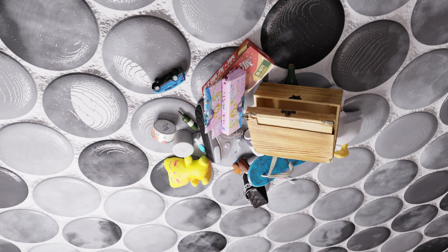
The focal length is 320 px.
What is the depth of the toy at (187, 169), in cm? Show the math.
Edges: (166, 170), (211, 167)
Physical span parallel to the image plane ≈ 18.0 cm
Span in the image = √((211 - 166)² + (170 - 167)²) = 45 px
Depth = focal length × physical span / span in the image = 320 × 18.0 / 45 = 128.0 cm
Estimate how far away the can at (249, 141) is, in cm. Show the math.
Edges: (245, 131), (260, 156)
Physical span parallel to the image plane ≈ 11.6 cm
Span in the image = √((260 - 245)² + (156 - 131)²) = 29 px
Depth = focal length × physical span / span in the image = 320 × 11.6 / 29 = 128.0 cm
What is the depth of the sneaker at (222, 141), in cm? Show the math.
Edges: (194, 113), (241, 148)
Physical span parallel to the image plane ≈ 21.6 cm
Span in the image = √((241 - 194)² + (148 - 113)²) = 59 px
Depth = focal length × physical span / span in the image = 320 × 21.6 / 59 = 117.2 cm
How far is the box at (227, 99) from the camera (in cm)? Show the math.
Edges: (233, 71), (229, 135)
Physical span parallel to the image plane ≈ 20.4 cm
Span in the image = √((233 - 229)² + (135 - 71)²) = 64 px
Depth = focal length × physical span / span in the image = 320 × 20.4 / 64 = 102.0 cm
